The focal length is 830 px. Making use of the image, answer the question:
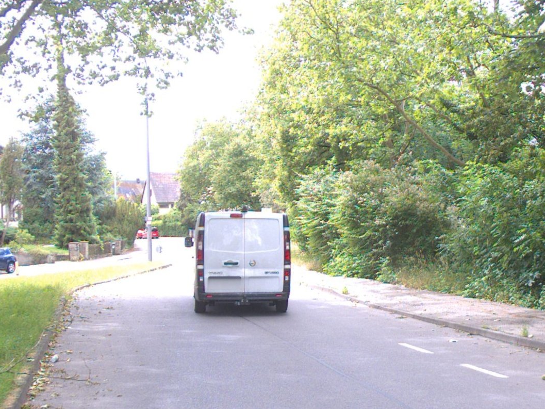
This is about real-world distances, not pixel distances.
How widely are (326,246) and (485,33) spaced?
15347 millimetres

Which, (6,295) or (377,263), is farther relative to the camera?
(377,263)

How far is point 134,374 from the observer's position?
9390 mm

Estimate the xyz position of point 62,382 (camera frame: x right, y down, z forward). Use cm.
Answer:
(-216, 176, 889)

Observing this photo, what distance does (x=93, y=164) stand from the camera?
264ft

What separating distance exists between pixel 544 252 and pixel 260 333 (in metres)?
6.24

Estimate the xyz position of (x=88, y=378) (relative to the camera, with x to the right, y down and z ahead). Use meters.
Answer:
(-1.94, 1.78, 9.14)

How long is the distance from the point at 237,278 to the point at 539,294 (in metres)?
5.86

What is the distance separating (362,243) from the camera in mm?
26693

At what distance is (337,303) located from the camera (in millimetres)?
18922

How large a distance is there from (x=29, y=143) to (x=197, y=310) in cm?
6633

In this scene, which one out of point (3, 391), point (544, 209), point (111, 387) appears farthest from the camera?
point (544, 209)

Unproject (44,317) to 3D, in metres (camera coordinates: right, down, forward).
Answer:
(-3.55, 1.69, 13.49)

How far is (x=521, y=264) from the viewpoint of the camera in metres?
16.8

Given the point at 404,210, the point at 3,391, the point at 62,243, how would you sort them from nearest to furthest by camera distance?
the point at 3,391
the point at 404,210
the point at 62,243

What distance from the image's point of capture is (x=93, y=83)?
21.6 m

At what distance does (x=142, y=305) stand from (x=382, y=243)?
8.76 metres

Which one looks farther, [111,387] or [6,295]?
[6,295]

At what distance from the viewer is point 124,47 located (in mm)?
19800

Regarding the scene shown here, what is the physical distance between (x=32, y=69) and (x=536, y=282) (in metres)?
12.5

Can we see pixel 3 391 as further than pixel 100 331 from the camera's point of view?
No

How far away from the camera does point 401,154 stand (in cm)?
3042

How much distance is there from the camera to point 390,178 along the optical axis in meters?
26.2
